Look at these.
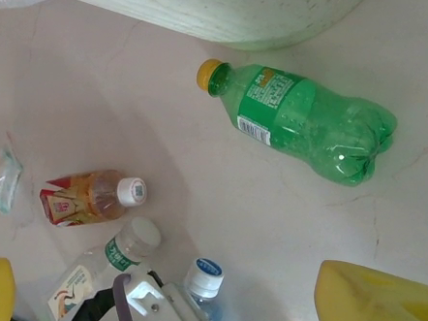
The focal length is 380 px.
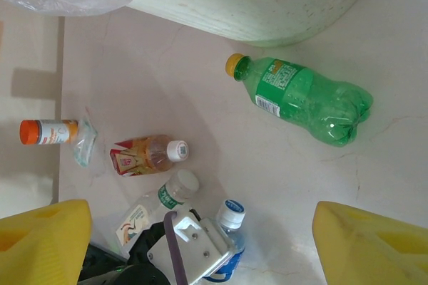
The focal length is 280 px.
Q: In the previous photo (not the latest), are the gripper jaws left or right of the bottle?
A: left
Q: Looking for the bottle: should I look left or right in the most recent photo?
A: right
